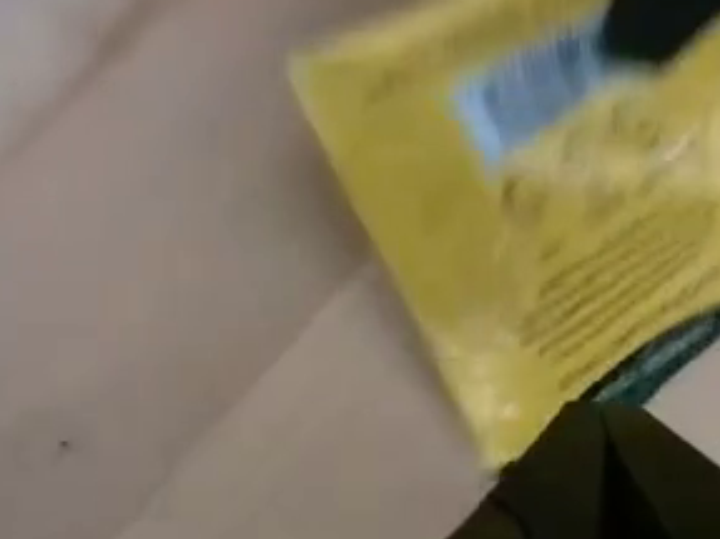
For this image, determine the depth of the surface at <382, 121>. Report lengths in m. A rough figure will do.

Close to 0.11 meters.

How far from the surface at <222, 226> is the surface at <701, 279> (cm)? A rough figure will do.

That's roughly 8 centimeters.

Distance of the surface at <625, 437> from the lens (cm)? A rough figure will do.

I'd say 9 centimeters.

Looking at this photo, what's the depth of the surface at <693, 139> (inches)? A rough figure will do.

Depth: 5 inches.

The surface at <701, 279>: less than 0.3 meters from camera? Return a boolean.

true

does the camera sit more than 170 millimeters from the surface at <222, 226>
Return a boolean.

false

